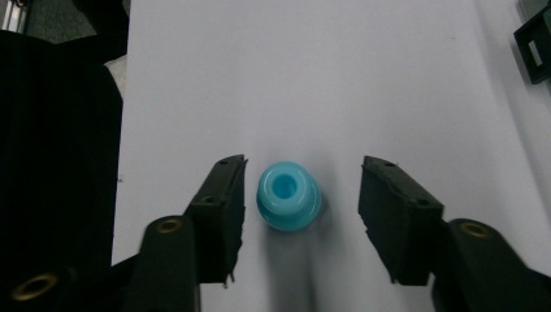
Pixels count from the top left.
- How much distance separates the camera from the point at (503, 208)? Give it in cm.
= 11.7
- camera to the small blue cap near (289, 195) distance pls
Give it in cm.
= 9.4
- Do you think the point at (14, 48) or the point at (382, 271) is closer to the camera?
= point at (382, 271)
- camera to the point at (364, 129) distance pls
Give it in cm.
= 13.2
- So how far away from us is the point at (319, 282) in this picture? Give it in cm.
= 11.6
- Between the point at (408, 232) and the point at (164, 155), which is nearer the lens?
= point at (408, 232)
